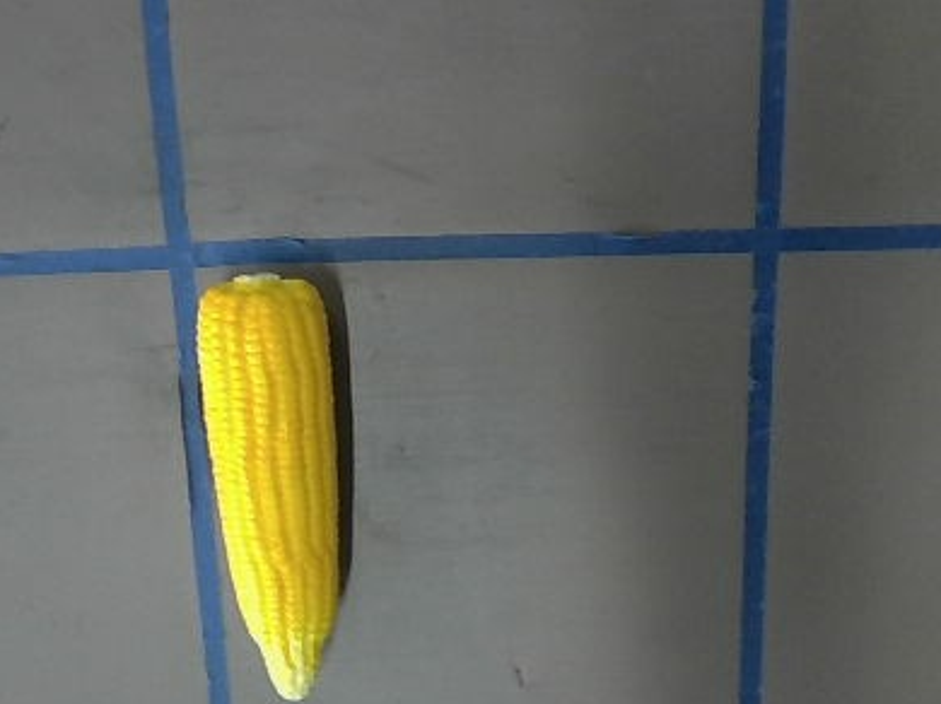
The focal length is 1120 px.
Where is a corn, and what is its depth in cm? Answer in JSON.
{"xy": [264, 353], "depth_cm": 42.3}
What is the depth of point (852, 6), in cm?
42.5
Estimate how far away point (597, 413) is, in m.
0.469
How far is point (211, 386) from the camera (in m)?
0.434
